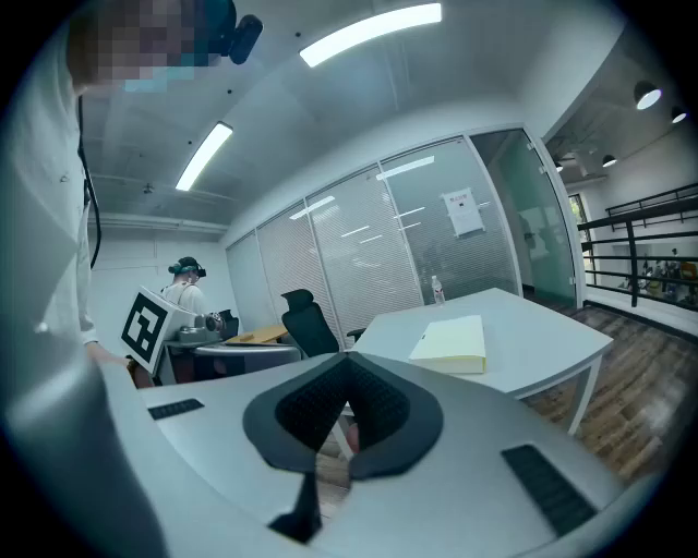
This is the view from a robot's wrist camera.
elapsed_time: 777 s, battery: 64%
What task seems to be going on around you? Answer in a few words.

People in headsets handling gripper devices

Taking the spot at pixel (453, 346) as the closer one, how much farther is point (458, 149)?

roughly 2.9 ft

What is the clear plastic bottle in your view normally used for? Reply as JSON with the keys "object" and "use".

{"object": "plastic bottle", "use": "holding drinking water"}

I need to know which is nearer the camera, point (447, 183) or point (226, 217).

point (447, 183)

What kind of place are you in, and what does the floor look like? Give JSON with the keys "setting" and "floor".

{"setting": "indoor office", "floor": "wood-look planks"}

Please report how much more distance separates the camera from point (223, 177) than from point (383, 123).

roughly 2.1 ft

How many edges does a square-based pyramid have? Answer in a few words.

Eight edges

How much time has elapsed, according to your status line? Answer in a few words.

777 s

